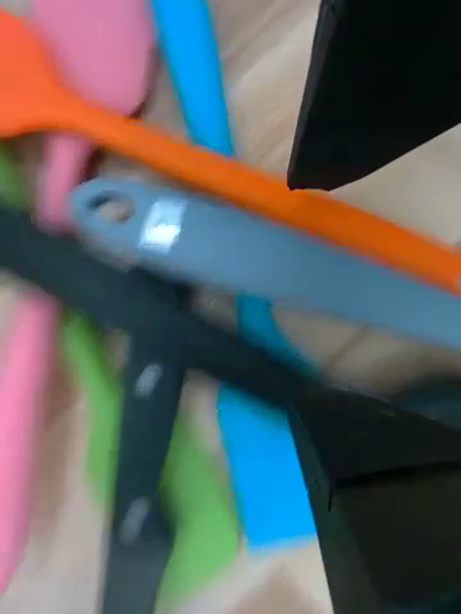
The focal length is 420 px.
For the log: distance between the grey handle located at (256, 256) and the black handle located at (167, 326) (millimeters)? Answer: 33 millimetres.
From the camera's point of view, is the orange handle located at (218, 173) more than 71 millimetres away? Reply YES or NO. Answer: YES.
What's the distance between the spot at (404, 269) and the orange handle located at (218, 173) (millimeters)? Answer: 61 millimetres.
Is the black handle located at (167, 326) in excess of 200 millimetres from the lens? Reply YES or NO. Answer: NO.
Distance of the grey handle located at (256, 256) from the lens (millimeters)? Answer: 120 millimetres.
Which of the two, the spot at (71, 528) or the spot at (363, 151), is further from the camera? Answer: The spot at (71, 528).
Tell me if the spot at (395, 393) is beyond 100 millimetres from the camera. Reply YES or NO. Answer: YES.
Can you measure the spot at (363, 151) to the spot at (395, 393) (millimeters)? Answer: 80 millimetres.
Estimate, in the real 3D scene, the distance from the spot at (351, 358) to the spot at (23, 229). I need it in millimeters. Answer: 108 millimetres.
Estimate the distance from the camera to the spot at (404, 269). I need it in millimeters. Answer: 122 millimetres.
